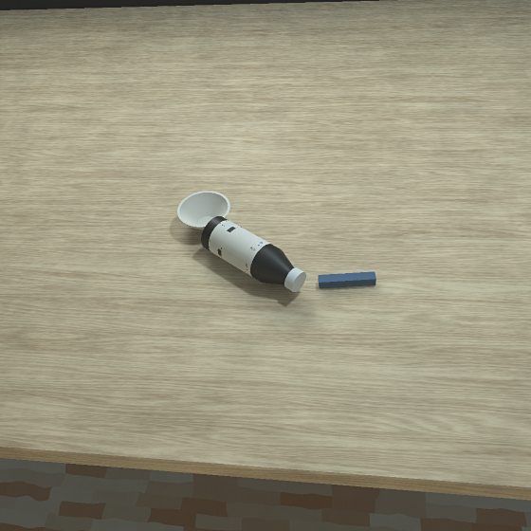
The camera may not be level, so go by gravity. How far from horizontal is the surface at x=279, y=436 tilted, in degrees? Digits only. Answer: 0
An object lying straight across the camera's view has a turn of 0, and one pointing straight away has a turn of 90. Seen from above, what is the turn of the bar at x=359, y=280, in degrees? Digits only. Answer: 1
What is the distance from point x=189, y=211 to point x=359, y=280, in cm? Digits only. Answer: 29
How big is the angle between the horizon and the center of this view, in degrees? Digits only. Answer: 48
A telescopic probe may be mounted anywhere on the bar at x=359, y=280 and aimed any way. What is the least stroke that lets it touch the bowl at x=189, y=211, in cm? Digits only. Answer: 17
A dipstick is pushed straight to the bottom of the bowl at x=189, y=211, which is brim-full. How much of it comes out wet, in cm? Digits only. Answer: 3
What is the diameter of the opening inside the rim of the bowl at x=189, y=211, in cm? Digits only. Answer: 7
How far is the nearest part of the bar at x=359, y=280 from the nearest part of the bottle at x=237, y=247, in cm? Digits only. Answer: 2
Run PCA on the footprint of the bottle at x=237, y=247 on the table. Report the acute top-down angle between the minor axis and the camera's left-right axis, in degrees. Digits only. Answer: 45
